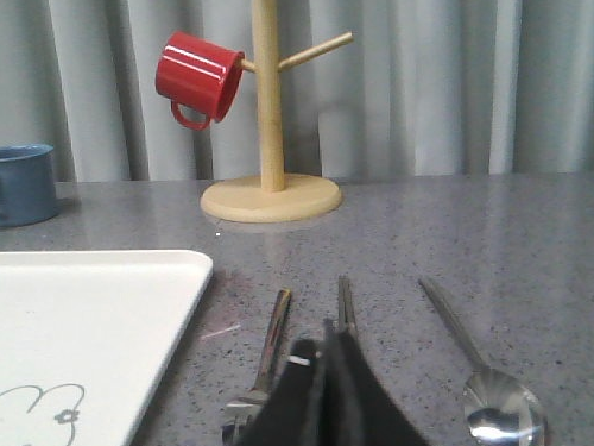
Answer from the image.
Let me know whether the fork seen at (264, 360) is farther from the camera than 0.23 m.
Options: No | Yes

Yes

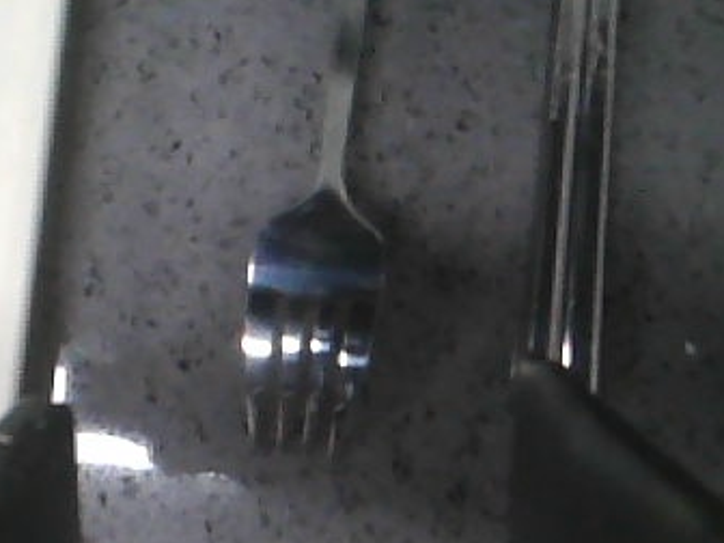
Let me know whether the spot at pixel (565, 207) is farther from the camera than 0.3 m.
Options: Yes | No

No

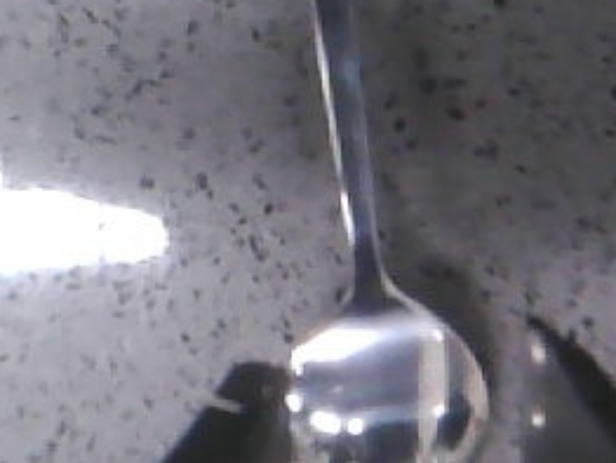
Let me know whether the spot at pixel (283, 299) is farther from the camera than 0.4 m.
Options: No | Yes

No

